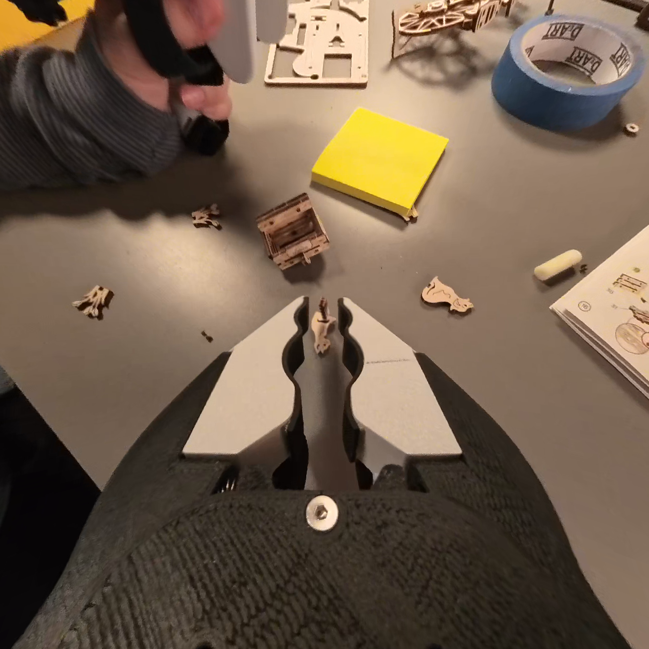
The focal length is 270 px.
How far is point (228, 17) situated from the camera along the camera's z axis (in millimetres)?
125

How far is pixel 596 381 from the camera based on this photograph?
15.4 cm

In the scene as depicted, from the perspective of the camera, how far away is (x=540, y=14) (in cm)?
26.4

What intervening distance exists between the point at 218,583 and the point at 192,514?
0.040 feet

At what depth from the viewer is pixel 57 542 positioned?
7.57 inches

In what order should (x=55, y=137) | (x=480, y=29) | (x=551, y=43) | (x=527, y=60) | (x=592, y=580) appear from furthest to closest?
(x=480, y=29) > (x=551, y=43) > (x=527, y=60) > (x=55, y=137) > (x=592, y=580)

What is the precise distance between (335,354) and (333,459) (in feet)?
0.186

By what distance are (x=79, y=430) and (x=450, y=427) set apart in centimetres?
19.0

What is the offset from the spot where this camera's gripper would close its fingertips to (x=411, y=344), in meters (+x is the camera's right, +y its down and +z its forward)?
(0.053, 0.026, 0.010)

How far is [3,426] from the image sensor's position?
0.701ft

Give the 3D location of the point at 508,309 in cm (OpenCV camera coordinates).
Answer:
(11.5, -0.9, 16.9)

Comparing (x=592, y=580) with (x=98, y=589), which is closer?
(x=98, y=589)

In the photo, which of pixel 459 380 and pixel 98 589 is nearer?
pixel 98 589

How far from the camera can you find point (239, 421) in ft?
0.236

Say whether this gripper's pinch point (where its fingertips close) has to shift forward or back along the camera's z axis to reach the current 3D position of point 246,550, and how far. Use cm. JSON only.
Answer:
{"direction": "back", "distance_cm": 10.8}

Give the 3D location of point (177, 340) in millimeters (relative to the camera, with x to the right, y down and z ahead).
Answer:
(-90, 10, 167)

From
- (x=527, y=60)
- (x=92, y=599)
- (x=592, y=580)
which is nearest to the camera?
(x=92, y=599)

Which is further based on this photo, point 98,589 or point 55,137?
point 55,137

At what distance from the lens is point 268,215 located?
0.534 feet

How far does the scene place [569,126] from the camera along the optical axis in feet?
0.697

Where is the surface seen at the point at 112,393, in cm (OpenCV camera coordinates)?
(-12.3, 4.0, 15.8)

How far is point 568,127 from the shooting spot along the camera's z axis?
0.699 feet

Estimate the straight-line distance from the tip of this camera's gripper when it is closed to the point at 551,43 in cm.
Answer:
30.8

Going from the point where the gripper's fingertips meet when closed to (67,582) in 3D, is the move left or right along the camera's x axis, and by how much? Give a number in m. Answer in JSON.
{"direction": "left", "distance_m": 0.042}

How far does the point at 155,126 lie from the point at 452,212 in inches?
8.02

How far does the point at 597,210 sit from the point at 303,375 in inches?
9.22

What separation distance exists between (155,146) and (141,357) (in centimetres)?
14.0
